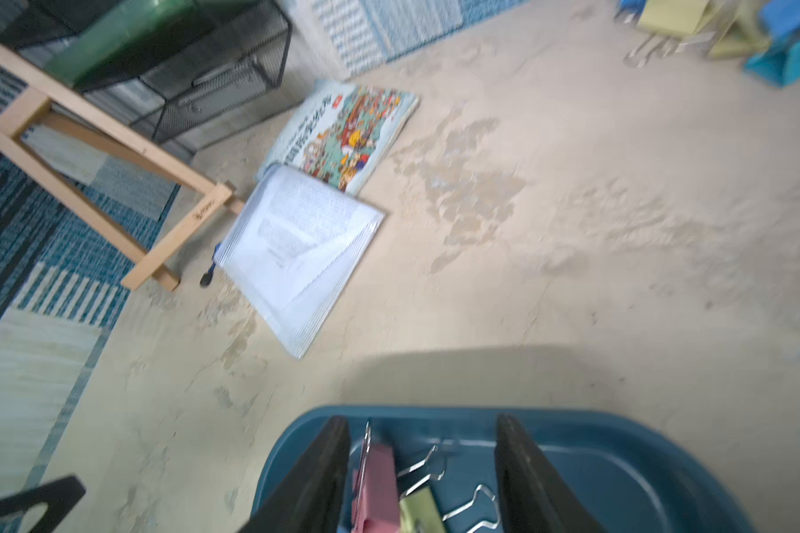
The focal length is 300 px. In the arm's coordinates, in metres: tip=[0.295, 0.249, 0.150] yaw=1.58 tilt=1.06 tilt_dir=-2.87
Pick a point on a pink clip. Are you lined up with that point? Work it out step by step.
Pink clip: pixel (375, 481)
Spot straight below the gripper: (508, 446)
Offset right in the image ≈ -0.080 m
Offset up in the image ≈ -0.019 m
Image right, in the arm's axes = (cos(yaw), sin(yaw)) = (cos(1.58), sin(1.58)) = (-0.009, 1.000)
Image up, in the arm's axes = (-sin(yaw), cos(yaw)) = (-1.000, -0.009)
Move = offset right × image right + offset up × image up = -0.080 × (-0.009, 1.000) + (-0.019) × (-1.000, -0.009) = (0.020, -0.080) m
Target = tip + move = (0.295, 0.249) + (0.020, -0.080) = (0.315, 0.169) m
Length of the move = √(0.020² + (-0.080)²) = 0.082 m
Lined up (within 0.02 m)? 0.082 ≥ 0.02, so no
